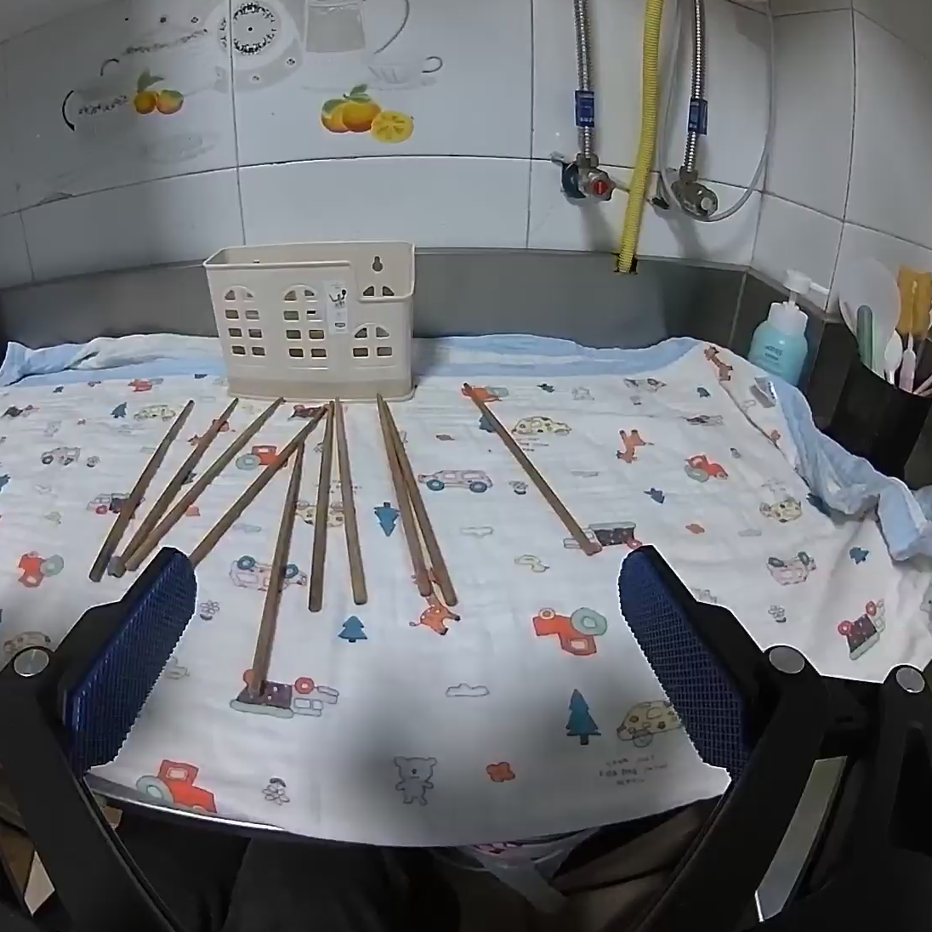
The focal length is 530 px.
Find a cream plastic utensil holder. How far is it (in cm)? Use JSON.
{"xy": [316, 320], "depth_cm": 46.9}
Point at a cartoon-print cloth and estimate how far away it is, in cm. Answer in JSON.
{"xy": [510, 714], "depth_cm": 23.6}
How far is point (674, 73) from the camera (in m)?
0.458
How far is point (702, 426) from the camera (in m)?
0.457
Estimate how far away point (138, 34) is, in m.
0.437
